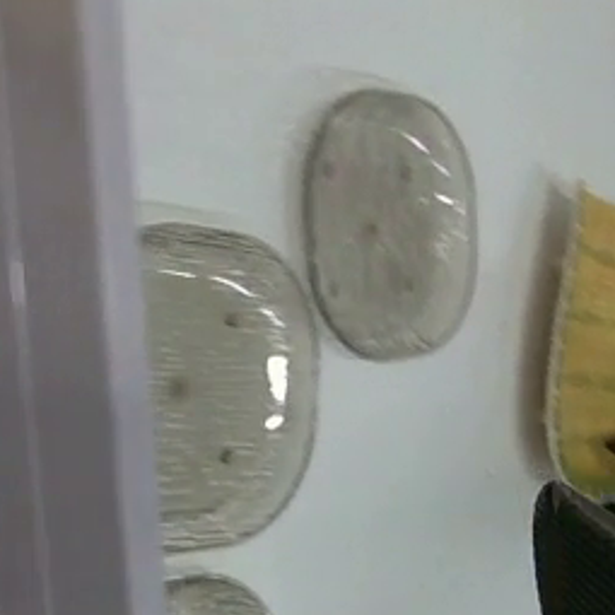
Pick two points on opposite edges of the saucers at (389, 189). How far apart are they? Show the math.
Physical span ≈ 15.1 cm
Opposite edges: (389, 90), (389, 360)
Apparent span = 360 − 90 = 270 px
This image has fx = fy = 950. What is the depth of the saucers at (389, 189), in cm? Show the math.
Depth = focal length × physical span ÷ apparent span = 950 × 15.1 ÷ 270 = 53.1 cm
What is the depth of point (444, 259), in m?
0.57
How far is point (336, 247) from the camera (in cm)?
50.2
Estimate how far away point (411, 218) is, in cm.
54.7
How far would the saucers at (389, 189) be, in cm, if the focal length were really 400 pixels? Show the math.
Depth = focal length × physical span ÷ apparent span = 400 × 15.1 ÷ 270 = 22.4 cm
